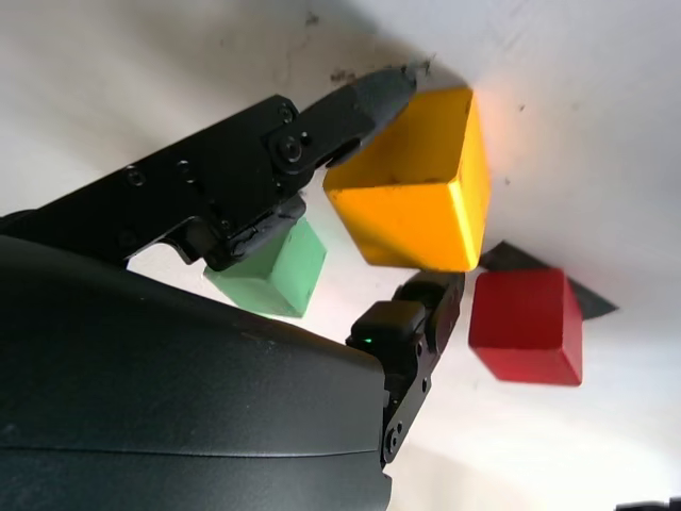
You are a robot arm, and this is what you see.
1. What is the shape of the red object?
The red object is shaped approximately like a cube.
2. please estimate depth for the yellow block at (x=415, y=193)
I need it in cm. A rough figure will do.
About 13 centimeters.
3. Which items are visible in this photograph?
A gripper and yellow, green and red blocks
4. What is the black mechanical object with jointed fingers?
A robotic gripper
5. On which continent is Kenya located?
Africa
